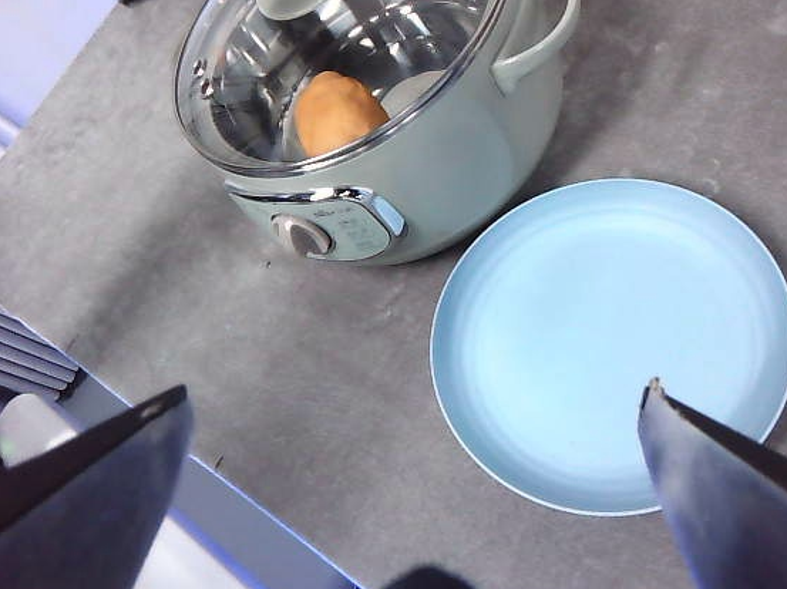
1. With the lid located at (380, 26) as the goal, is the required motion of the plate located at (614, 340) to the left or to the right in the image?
left
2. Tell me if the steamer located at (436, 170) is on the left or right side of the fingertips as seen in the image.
right
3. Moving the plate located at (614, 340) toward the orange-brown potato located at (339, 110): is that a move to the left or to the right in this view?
left
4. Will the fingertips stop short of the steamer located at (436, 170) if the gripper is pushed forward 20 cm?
yep
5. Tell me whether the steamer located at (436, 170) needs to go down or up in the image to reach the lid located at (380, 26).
up
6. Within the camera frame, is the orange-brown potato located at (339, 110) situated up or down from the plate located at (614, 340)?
up
